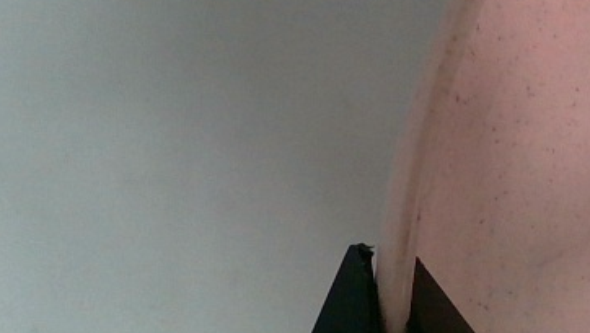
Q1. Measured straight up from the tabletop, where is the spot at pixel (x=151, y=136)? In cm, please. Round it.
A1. Its height is 0 cm.

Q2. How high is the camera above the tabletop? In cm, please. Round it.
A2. The camera is at 25 cm.

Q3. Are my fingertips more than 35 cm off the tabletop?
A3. no

